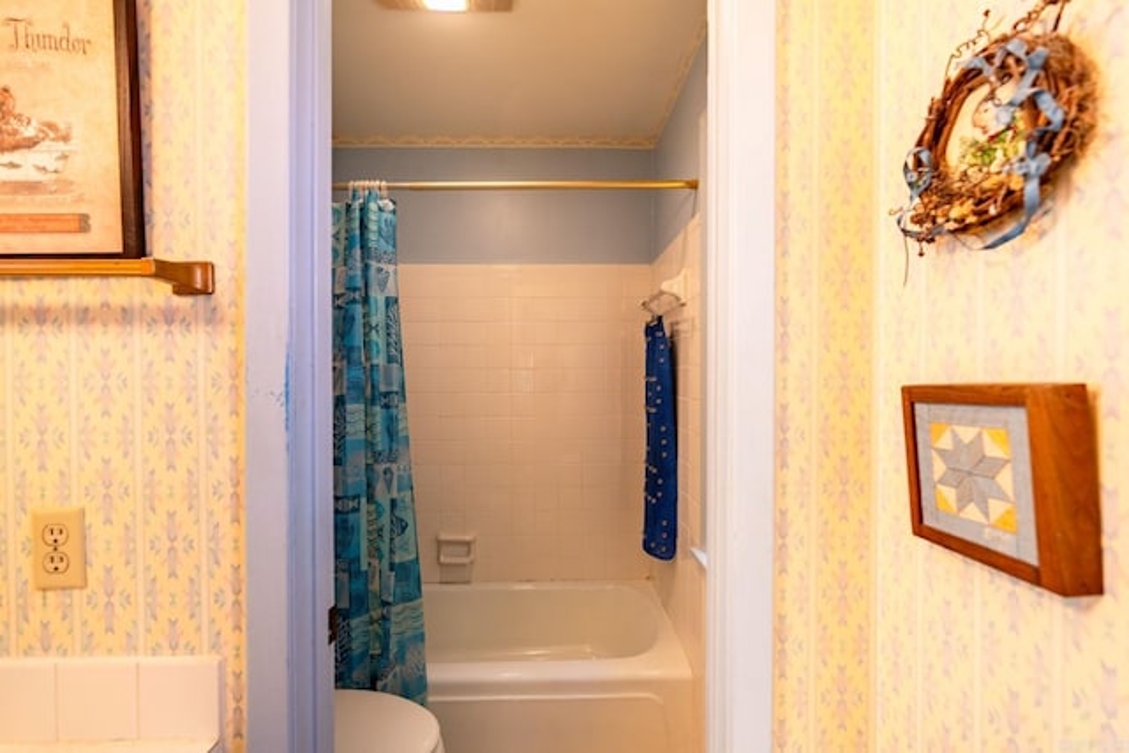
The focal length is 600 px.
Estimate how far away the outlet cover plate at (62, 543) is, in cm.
87.0
